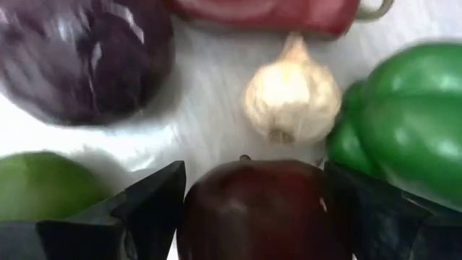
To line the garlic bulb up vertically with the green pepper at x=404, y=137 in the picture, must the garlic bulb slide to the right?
Yes.

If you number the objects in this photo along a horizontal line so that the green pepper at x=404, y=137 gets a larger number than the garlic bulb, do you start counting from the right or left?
Left.

